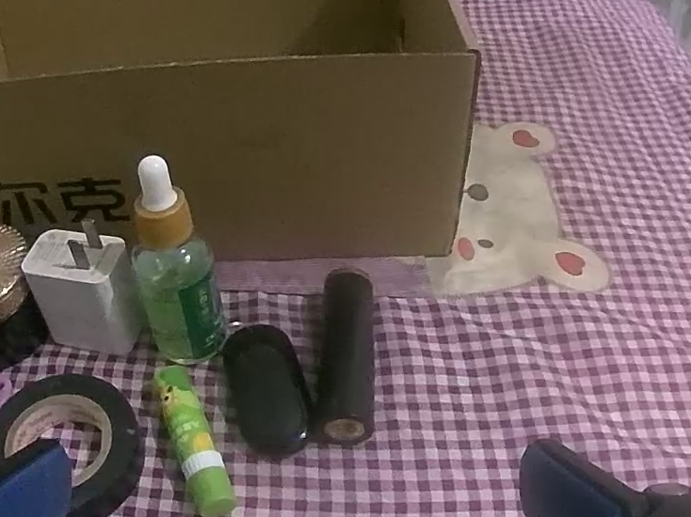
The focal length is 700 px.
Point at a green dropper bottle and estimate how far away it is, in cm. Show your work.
Position in the image: (174, 262)
Edges: (134, 267), (211, 250)
Span in pixels = sqrt((211 - 134)**2 + (267 - 250)**2) = 79 px
True span ~ 3.0 cm
Distance from the camera = focal length * true span / span in pixels = 700 * 3.0 / 79 = 26.6 cm
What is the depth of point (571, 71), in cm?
45.2
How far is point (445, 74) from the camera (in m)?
0.257
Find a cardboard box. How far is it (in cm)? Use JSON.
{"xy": [295, 59], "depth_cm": 25.2}
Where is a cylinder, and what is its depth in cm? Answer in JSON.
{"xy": [347, 365], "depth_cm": 26.5}
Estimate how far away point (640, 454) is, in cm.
24.4
